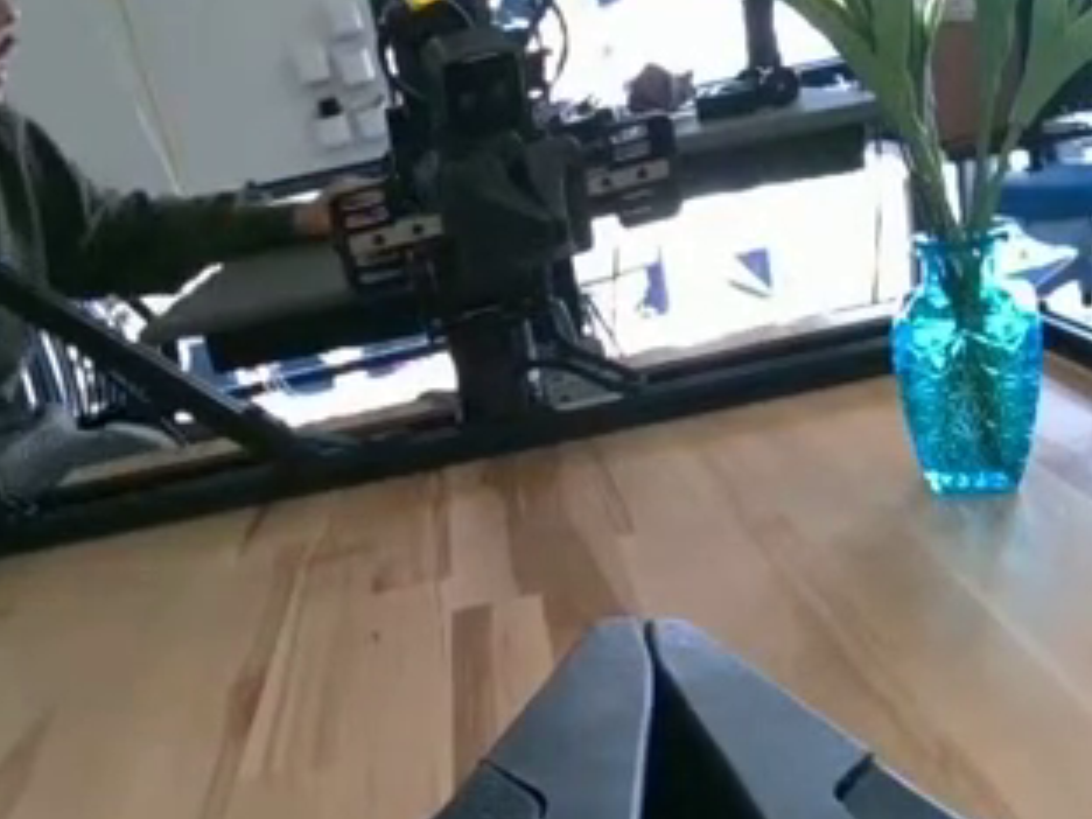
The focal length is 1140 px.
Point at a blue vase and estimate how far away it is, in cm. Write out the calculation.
Location: (964, 330)
Edges: (966, 243), (966, 491)
Apparent size = 491 - 243 = 248 px
Real size ~ 12.5 cm
Depth = focal length * real size / apparent size = 1140 * 12.5 / 248 = 57.5 cm
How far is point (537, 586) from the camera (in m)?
0.56
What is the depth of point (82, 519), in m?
0.76
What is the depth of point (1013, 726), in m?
0.39
